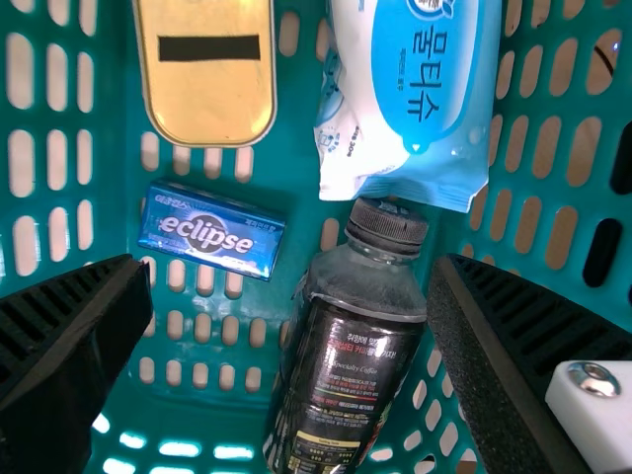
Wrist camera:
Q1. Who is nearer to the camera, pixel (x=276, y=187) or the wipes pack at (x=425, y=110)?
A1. The wipes pack at (x=425, y=110).

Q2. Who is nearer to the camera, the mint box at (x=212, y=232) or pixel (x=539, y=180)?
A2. Pixel (x=539, y=180).

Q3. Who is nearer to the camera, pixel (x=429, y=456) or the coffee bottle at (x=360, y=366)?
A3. The coffee bottle at (x=360, y=366).

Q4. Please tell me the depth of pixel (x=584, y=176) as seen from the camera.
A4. About 14.3 cm.

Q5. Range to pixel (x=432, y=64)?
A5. About 16.3 cm.

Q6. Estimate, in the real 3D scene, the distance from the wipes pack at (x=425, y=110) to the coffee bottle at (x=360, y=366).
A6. About 12.3 cm.

